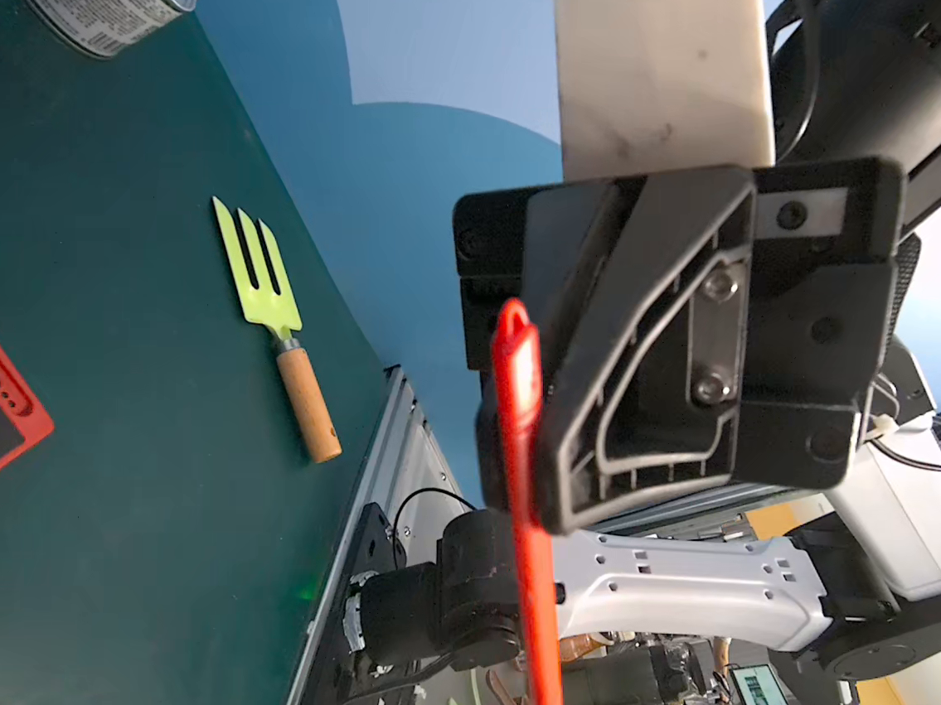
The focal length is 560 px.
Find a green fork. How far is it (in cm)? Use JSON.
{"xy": [268, 299], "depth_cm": 40.3}
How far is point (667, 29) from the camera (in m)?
0.11
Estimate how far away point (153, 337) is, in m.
0.30
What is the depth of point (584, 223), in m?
0.11
